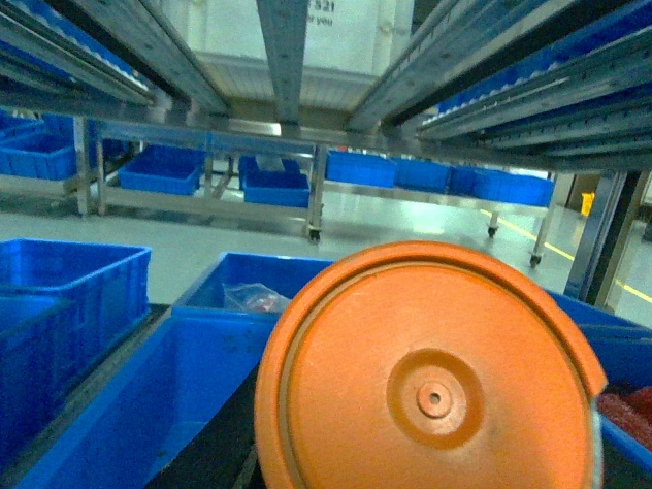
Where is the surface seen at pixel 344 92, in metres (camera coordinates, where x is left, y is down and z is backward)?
(-0.032, -0.267, -0.730)

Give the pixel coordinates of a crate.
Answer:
[256, 280]

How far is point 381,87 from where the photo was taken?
56.8 centimetres

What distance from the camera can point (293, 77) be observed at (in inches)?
20.61

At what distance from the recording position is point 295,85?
565 millimetres

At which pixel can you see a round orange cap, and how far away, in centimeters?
(430, 388), 6.8 centimeters

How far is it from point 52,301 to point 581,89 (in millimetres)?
716

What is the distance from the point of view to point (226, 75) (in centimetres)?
70.7

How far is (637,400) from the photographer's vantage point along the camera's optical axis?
577mm

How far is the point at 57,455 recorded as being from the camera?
0.275 metres

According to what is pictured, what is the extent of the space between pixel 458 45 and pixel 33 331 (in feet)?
1.886

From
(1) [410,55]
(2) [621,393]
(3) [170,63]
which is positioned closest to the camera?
(1) [410,55]

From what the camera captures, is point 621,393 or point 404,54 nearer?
point 404,54

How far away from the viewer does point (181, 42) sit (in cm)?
48.5

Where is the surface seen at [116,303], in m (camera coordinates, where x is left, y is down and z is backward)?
(0.419, 0.119, -0.830)

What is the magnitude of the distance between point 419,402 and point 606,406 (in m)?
0.640

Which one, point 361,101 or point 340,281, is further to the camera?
point 361,101

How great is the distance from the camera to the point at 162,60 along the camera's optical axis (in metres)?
0.497

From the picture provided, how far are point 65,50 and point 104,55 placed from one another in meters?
0.108
